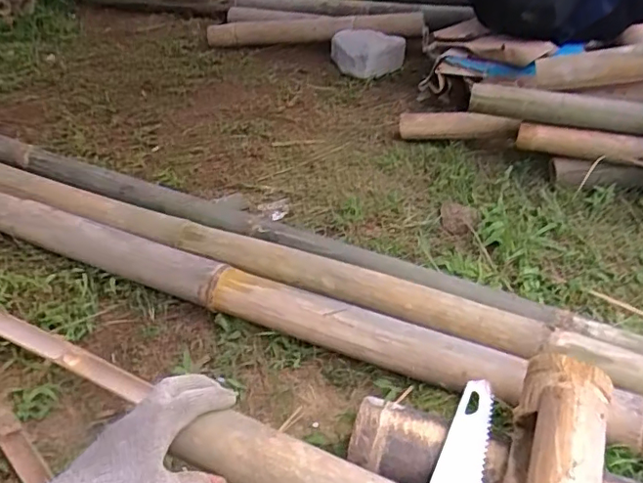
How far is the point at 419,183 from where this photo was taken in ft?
3.965

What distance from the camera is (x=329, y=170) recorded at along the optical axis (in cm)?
125.7

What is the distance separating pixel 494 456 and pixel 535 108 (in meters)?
0.732

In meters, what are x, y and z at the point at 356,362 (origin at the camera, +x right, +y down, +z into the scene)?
(0.053, 0.183, 0.852)

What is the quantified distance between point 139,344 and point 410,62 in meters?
1.199

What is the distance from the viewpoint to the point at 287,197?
1.202 meters

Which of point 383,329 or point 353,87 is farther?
point 353,87

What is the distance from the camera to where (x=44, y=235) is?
3.349 feet

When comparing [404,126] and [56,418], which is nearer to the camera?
[56,418]

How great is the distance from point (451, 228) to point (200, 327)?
50.4 centimetres

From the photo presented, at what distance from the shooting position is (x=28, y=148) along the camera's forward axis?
1.238m

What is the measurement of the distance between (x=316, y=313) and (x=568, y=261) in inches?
19.01

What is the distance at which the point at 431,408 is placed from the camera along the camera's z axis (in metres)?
0.776

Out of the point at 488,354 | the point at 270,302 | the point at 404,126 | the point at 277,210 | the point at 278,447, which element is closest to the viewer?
the point at 278,447

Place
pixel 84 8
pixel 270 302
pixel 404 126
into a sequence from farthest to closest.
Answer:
pixel 84 8
pixel 404 126
pixel 270 302

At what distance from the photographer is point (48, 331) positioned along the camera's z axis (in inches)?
35.77

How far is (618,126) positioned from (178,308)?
904 millimetres

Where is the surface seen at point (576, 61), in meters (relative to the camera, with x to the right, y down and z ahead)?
(0.493, -0.349, 1.087)

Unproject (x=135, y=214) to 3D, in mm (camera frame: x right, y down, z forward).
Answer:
(-350, -51, 1056)

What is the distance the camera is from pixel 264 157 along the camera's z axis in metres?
1.317

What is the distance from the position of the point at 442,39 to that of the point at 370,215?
59.0 centimetres

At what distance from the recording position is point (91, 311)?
0.961 metres

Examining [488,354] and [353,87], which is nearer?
[488,354]
